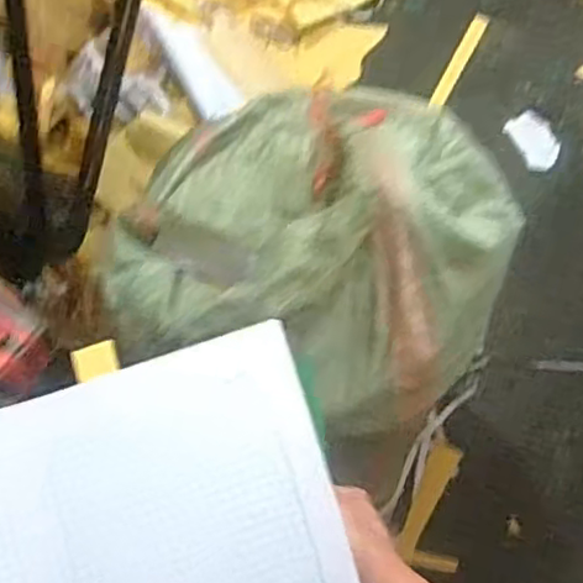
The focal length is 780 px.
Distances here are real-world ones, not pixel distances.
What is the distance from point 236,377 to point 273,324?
0.043 metres

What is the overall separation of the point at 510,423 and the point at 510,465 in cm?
8.3

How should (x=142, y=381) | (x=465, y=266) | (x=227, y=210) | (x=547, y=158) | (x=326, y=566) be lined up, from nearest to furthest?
(x=326, y=566)
(x=142, y=381)
(x=465, y=266)
(x=227, y=210)
(x=547, y=158)

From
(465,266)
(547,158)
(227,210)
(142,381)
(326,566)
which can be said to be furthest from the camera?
(547,158)

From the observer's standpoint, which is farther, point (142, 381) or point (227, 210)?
point (227, 210)

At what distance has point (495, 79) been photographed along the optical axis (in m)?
1.868

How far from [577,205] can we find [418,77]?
457mm

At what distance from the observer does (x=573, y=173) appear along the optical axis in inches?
67.21

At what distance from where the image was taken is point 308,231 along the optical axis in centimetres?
81.7

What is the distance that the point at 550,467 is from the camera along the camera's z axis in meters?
1.511

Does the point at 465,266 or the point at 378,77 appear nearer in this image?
the point at 465,266

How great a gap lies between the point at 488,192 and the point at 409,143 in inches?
4.64

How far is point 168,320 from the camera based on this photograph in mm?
851

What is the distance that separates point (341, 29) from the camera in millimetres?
1891

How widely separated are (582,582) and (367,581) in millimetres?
1176

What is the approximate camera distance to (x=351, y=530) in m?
0.506

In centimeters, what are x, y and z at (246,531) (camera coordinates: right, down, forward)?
(-2.9, 15.2, 47.3)

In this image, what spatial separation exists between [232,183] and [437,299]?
11.93 inches

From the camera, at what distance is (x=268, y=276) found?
822 millimetres

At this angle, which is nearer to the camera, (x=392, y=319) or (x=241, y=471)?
(x=241, y=471)

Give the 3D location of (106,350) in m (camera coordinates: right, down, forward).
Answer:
(-0.138, 0.045, 0.575)

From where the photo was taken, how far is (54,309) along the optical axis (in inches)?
59.46

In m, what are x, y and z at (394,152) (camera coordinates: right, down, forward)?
(0.123, -0.162, 0.978)
